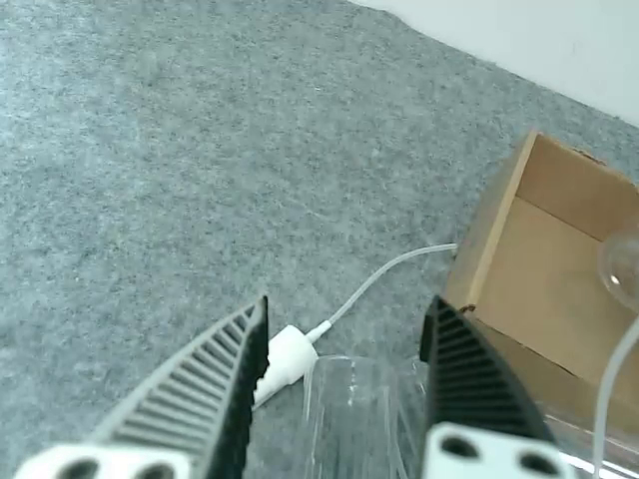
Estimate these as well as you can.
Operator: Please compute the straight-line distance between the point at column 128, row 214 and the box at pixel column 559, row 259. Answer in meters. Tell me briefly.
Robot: Looks like 0.251 m.
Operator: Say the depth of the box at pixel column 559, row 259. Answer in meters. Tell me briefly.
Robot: The depth is 0.275 m.
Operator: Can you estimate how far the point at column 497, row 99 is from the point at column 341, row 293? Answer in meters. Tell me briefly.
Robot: Somewhere around 0.200 m.
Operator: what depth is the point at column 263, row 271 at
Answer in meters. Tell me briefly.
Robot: About 0.233 m.
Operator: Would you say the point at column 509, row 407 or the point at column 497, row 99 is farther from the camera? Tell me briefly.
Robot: The point at column 497, row 99 is more distant.
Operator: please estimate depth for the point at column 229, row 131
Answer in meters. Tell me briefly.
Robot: It's about 0.275 m away.
